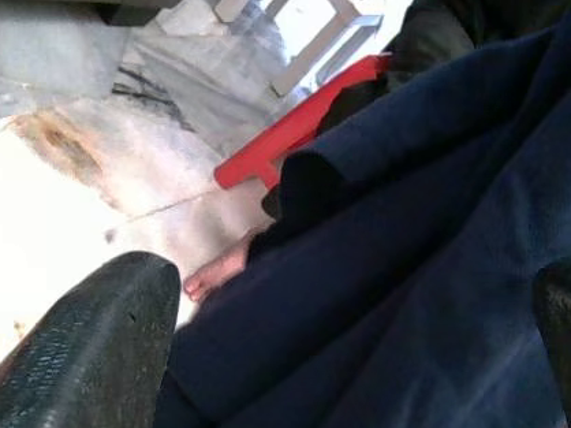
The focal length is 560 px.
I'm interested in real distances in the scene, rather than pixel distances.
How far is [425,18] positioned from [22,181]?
2.341ft

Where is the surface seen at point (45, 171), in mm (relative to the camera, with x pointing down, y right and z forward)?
(-69, -394, 942)

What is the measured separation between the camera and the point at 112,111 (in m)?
1.110

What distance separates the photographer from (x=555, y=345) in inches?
3.40

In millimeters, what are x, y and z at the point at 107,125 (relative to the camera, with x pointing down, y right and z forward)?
(-167, -335, 1082)

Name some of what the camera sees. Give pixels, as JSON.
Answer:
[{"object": "navy cloth", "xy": [446, 302]}]

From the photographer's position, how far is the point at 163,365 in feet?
0.303

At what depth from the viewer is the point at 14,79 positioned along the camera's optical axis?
99.9 cm

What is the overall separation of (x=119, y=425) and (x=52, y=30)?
1.197 metres

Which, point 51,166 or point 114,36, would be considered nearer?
point 51,166

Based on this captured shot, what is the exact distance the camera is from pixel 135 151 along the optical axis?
3.580 ft

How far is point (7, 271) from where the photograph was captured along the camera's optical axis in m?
0.834

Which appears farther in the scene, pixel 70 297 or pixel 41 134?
pixel 41 134

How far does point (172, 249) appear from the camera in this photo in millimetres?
1020

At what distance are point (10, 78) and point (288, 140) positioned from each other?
0.509 metres

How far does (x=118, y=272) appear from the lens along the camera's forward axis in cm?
8.4

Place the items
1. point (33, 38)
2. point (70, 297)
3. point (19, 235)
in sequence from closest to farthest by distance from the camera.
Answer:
point (70, 297) → point (19, 235) → point (33, 38)

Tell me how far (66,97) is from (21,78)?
7.9 centimetres
